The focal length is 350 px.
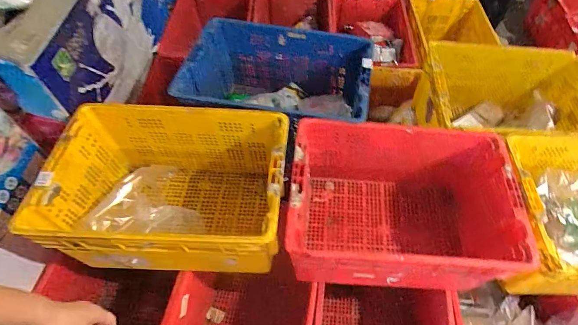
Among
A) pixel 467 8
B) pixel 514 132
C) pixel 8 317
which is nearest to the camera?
pixel 8 317

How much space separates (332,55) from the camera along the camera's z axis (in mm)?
1276

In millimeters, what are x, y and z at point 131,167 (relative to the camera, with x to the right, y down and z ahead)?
(-500, 16, 1182)

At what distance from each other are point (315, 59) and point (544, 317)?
3.827 ft

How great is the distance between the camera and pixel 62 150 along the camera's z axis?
0.956 metres

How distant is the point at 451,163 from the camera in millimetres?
1028

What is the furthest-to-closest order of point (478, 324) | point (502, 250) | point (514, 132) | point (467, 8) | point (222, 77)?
1. point (467, 8)
2. point (222, 77)
3. point (478, 324)
4. point (514, 132)
5. point (502, 250)

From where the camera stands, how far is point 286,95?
4.209 ft

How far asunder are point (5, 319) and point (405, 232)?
3.047ft

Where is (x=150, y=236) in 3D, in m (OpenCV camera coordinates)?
(-0.298, 0.162, 0.805)

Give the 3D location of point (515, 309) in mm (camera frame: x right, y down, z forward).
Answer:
(724, 467, 1039)

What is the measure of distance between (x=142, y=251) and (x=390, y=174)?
0.759 metres

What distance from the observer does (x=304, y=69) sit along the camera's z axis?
140.4 cm

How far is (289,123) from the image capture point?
39.59 inches

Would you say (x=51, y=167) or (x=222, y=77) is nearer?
(x=51, y=167)

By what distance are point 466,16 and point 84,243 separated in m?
2.072

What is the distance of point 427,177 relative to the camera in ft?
3.592

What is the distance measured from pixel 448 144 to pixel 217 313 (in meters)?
0.963

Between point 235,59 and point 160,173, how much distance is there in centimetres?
54.2

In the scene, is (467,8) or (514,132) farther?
(467,8)

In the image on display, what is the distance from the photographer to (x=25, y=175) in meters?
1.028

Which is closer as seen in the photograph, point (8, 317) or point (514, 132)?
point (8, 317)

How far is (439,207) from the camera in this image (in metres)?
1.059
